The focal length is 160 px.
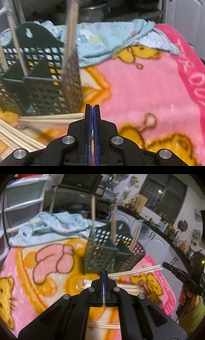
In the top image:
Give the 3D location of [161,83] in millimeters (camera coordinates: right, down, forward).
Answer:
(131, 2, 325)

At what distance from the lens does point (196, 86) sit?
0.307m

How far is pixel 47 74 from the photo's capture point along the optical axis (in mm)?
256

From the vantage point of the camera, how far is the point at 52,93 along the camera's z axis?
0.209 meters

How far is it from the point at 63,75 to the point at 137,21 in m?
0.467

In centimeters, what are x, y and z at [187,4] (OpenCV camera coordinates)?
(71.5, -63.1, 101.5)

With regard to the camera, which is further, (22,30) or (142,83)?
(142,83)

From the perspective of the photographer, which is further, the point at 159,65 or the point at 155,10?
the point at 155,10

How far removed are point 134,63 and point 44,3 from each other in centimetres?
94.1

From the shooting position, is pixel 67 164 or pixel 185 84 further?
pixel 185 84

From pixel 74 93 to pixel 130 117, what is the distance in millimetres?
104

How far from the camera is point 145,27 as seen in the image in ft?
1.727

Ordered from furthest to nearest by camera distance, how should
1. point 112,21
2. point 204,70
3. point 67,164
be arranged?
point 112,21
point 204,70
point 67,164

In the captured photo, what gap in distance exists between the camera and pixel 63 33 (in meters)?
0.473

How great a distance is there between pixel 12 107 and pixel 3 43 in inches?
12.20

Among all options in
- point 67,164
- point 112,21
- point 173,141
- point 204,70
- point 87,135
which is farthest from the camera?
point 112,21

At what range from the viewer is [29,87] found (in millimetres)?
209

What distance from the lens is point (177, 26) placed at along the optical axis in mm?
1218

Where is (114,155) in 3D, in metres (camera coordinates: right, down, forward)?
(0.006, 0.038, 0.073)

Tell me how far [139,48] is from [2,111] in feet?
1.304

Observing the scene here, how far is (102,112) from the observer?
0.914ft

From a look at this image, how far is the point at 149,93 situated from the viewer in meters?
0.305

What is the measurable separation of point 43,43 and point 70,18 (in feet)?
0.215
